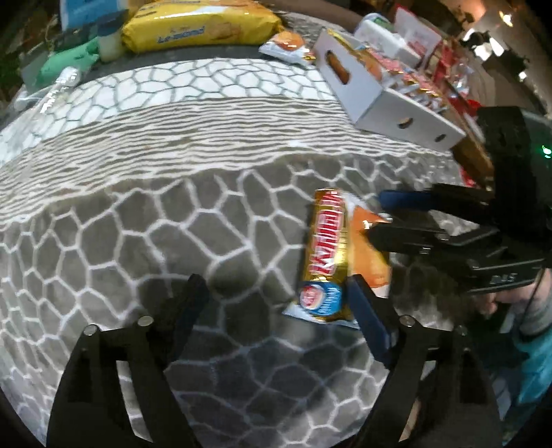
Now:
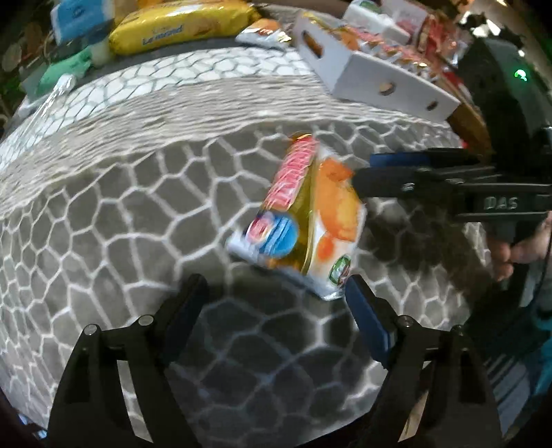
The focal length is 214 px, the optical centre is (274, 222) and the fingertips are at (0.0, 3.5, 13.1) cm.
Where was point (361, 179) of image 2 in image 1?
[385, 233]
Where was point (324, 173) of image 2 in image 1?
[356, 229]
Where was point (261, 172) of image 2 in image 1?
[297, 212]
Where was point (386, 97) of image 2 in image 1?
[402, 129]
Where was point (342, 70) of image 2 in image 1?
[370, 104]
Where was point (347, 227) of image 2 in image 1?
[381, 277]
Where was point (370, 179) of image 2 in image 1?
[391, 235]
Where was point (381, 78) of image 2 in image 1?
[402, 114]
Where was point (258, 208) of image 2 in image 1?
[297, 252]
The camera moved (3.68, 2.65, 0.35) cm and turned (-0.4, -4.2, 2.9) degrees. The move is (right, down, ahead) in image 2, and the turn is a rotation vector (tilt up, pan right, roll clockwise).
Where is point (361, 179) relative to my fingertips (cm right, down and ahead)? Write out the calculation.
In image 1: (385, 233)
Lens distortion: too large to triangulate
Depth by eye: about 12.3 cm
Right of the camera: about 5.4 cm
Down from the camera: about -2.7 cm
Offset = (right, down, depth) - fingertips = (5.4, -2.7, 12.3) - (0.0, 3.5, 13.1) = (5.4, -6.2, -0.8) cm
Between the fingers? no
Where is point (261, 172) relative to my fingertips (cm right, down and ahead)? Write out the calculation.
In image 1: (297, 212)
Lens distortion: small
Without the rotation = (297, 212) rotated by (0.4, 4.2, -2.9) degrees = (312, 209)
Disparity in x = 312 - 261 = 51 px
Pixels from centre = 312 - 274 = 38 px
Depth = (focal length * move right - pixels from centre * move ahead) / disparity = (214 * 3.68 - 38 * 0.35) / 51 = (787.52 - 13.3) / 51 = 774.22 / 51 = 15.2 cm
Right of the camera: about -0.9 cm
Down from the camera: about -3.7 cm
Offset = (right, down, depth) - fingertips = (-0.9, -3.7, 15.2) - (0.0, 3.5, 13.1) = (-0.9, -7.2, 2.1) cm
Between the fingers? no
